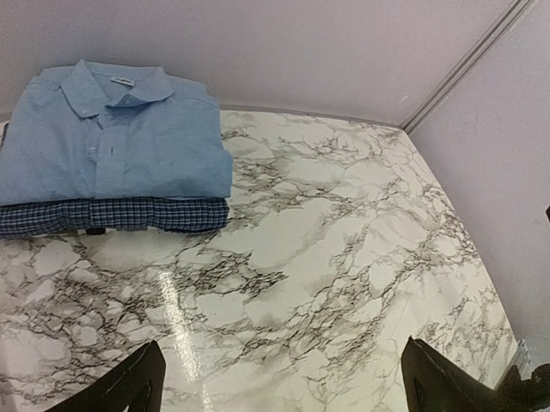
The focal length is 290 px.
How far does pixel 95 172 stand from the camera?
24.3 cm

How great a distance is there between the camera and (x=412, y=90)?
0.680 m

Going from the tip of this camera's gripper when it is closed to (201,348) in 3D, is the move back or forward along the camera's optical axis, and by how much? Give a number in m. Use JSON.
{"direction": "forward", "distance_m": 0.191}

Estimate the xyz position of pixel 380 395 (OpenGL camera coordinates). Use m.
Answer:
(0.138, -0.254, -0.330)

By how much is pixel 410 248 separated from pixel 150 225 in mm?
449

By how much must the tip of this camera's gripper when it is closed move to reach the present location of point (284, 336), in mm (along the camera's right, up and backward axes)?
(3, -98, -237)

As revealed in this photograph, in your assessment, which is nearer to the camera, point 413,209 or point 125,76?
point 125,76

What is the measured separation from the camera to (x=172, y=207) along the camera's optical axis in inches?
11.88

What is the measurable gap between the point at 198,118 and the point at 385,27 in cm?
41.7

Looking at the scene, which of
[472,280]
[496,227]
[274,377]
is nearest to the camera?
[274,377]

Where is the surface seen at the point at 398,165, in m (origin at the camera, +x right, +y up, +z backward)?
(0.285, 0.113, -0.656)

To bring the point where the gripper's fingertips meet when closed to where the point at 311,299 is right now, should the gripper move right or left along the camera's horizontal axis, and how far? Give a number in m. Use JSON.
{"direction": "right", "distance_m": 0.040}

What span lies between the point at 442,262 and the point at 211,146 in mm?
500

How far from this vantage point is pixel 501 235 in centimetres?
61.2

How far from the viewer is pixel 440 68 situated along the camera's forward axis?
2.052ft

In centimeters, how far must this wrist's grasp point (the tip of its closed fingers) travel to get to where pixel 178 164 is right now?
24.5

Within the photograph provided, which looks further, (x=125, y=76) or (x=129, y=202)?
(x=125, y=76)

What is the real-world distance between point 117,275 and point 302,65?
1.552 feet

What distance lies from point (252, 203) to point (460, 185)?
0.627 meters

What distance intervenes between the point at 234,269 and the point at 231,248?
2.9 centimetres

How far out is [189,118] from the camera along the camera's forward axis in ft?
1.126

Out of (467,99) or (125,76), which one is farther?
(467,99)

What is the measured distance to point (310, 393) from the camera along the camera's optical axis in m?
0.301

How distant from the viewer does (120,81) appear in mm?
315

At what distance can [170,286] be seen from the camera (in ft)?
1.007

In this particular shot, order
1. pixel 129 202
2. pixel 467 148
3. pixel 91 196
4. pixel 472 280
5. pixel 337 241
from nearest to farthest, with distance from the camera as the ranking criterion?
1. pixel 91 196
2. pixel 129 202
3. pixel 337 241
4. pixel 472 280
5. pixel 467 148

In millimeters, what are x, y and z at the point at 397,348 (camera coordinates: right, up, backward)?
(177, -206, -382)
